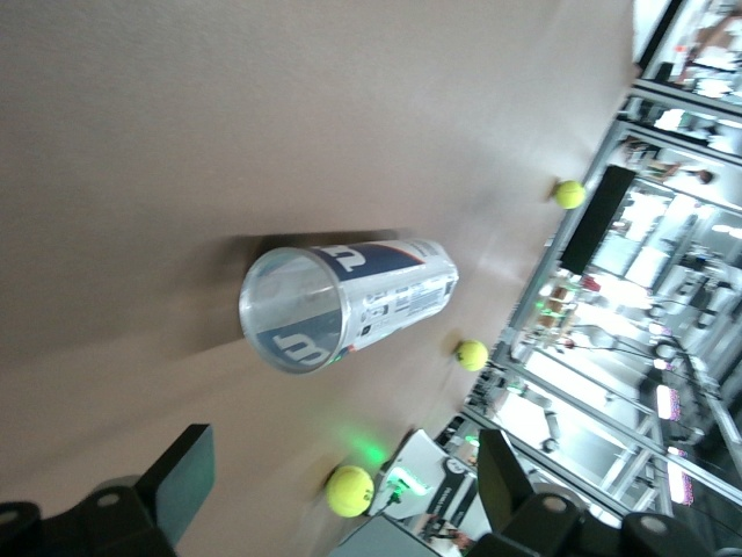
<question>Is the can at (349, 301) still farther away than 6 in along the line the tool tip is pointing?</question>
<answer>no</answer>
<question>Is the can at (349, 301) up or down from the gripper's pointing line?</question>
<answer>up</answer>
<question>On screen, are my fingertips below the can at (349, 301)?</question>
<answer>yes</answer>
